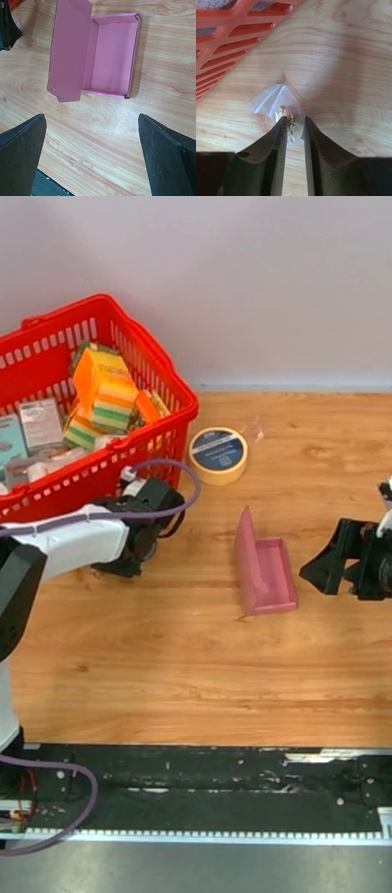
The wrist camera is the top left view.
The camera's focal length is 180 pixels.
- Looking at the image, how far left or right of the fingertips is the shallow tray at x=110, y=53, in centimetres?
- 3.8 centimetres right
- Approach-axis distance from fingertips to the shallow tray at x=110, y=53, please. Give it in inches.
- 6.7 inches
